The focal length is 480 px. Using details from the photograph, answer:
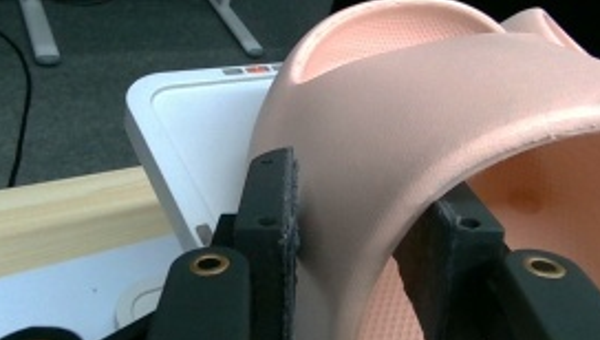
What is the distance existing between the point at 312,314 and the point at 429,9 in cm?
13.7

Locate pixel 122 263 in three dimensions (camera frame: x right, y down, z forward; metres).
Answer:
(-0.121, 0.064, 0.330)

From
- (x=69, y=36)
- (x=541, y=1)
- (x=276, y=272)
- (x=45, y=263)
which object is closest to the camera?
(x=276, y=272)

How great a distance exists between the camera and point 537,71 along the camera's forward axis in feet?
0.296

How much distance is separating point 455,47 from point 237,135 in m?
0.105

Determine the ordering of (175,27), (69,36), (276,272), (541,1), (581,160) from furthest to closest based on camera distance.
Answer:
1. (175,27)
2. (69,36)
3. (541,1)
4. (581,160)
5. (276,272)

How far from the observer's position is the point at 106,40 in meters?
1.671

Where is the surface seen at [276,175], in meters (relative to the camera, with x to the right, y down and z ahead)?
(-0.005, 0.001, 0.094)

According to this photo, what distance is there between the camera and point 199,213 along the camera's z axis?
0.517 ft

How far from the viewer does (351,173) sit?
0.092 metres

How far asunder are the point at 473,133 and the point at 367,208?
0.87 inches

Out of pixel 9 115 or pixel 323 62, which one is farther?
pixel 9 115

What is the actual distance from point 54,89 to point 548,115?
1.567 metres

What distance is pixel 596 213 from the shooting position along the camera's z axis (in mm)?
157

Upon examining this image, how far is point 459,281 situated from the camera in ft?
0.246

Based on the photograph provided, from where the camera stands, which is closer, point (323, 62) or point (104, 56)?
point (323, 62)

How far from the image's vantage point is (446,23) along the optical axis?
0.609 feet

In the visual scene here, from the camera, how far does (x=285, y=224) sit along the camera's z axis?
0.079 metres

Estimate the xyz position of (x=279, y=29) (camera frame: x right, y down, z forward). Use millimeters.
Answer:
(-93, -621, 2109)

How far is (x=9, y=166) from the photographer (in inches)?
46.81

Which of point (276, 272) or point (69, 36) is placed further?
point (69, 36)

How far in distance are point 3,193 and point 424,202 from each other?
38.1cm

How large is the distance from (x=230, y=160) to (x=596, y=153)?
12.5cm
